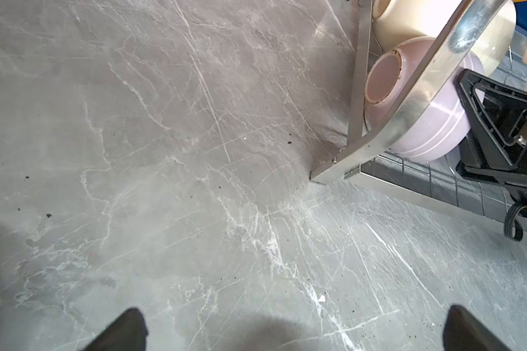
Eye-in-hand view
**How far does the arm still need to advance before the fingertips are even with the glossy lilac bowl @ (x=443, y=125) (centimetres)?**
about 19.5cm

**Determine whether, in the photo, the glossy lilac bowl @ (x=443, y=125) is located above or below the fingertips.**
above

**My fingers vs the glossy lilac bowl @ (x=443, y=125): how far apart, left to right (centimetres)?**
12.5cm right

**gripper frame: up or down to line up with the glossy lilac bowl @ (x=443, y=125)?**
down

